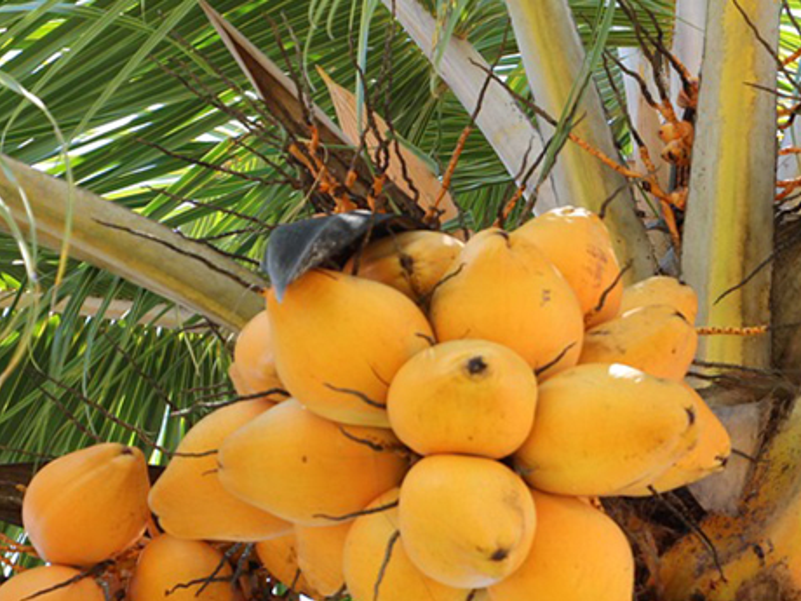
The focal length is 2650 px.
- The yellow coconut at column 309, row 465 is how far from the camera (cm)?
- 278.3 cm
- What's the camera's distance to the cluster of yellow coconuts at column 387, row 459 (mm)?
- 2799 mm
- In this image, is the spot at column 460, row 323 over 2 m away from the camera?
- yes
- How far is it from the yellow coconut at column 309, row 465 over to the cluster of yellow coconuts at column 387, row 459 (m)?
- 0.083 m
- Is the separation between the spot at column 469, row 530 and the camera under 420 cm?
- yes
